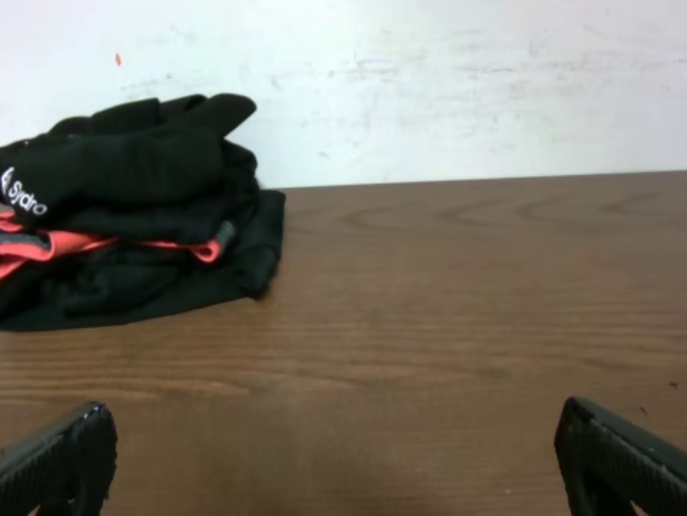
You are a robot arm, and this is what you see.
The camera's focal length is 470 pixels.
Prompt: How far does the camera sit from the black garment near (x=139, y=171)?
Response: 34.0 cm

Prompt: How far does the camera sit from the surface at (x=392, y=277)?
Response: 43.6 cm

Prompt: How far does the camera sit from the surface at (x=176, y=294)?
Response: 38.3 cm

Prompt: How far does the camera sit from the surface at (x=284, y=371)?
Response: 33.4 cm

